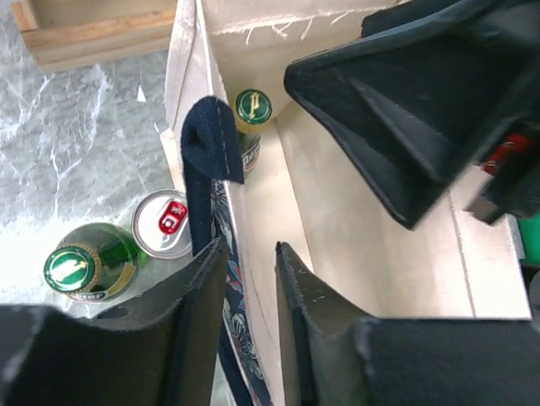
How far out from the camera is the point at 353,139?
13.7 cm

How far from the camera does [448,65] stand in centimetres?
10.1

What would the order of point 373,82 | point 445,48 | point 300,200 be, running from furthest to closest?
point 300,200, point 373,82, point 445,48

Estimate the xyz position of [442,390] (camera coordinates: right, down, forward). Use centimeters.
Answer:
(1.4, 1.6, 3.0)

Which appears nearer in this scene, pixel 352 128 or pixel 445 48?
pixel 445 48

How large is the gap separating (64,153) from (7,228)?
3.55 inches

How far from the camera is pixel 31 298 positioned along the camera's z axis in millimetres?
343

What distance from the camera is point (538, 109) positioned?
88mm

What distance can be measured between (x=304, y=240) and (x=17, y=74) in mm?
357

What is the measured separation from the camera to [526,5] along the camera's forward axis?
8.1cm

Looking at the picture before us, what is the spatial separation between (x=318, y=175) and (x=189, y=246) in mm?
171

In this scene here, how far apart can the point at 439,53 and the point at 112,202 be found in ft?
1.153

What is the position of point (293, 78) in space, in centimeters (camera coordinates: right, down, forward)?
(0.9, -4.9, 14.2)

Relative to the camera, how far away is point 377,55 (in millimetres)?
114

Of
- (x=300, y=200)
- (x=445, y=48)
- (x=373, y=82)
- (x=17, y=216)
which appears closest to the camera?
(x=445, y=48)

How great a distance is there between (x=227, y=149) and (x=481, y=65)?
0.098 metres

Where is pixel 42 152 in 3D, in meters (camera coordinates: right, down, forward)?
(-0.232, -0.051, 0.363)

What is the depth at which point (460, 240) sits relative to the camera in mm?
222

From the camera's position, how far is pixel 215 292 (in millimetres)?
118

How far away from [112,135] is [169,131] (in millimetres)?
60

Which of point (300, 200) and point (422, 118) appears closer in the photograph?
point (422, 118)

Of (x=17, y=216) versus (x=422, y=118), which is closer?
(x=422, y=118)

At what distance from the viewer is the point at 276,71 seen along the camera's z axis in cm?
24.8
